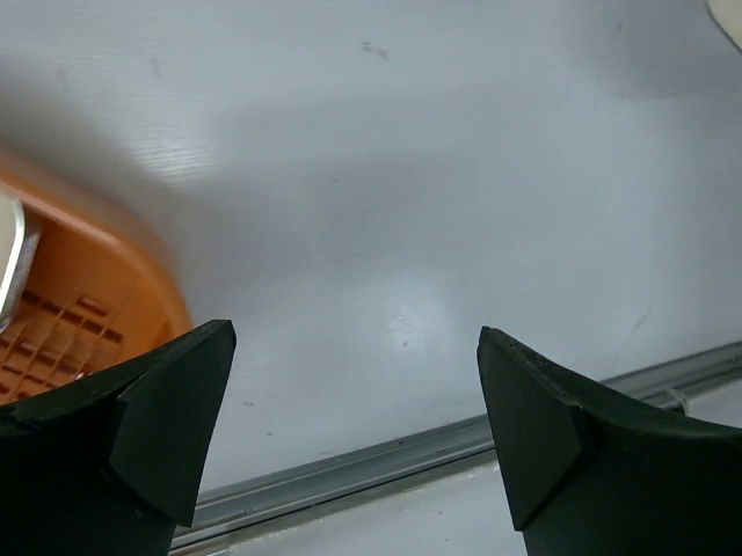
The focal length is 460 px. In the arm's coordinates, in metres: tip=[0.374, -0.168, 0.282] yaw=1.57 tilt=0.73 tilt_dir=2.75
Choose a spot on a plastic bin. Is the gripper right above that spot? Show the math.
Plastic bin: at (106, 266)
Going straight down, the gripper lands at: (267, 237)
Gap right in the picture ≈ -0.124 m
Gap up in the picture ≈ -0.017 m
Picture right, in the arm's axes = (cos(yaw), sin(yaw)) = (cos(1.57), sin(1.57)) = (0.001, 1.000)
Picture up, in the arm's axes = (-sin(yaw), cos(yaw)) = (-1.000, 0.001)
Move = gap right × picture right + gap up × picture up = -0.124 × (0.001, 1.000) + (-0.017) × (-1.000, 0.001) = (0.017, -0.124) m
Target = tip + move = (0.374, -0.168) + (0.017, -0.124) = (0.391, -0.292) m
Distance to move = √(0.017² + (-0.124)²) = 0.125 m
Lined up (within 0.02 m)? 0.125 ≥ 0.02, so no
